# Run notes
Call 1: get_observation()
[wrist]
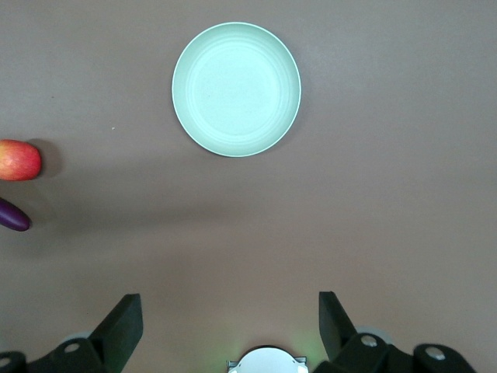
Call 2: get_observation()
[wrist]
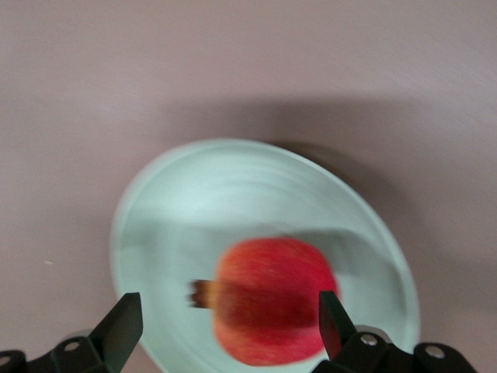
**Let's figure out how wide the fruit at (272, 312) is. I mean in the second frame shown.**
3.1 inches

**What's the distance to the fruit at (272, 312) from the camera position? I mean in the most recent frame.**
6.5 inches

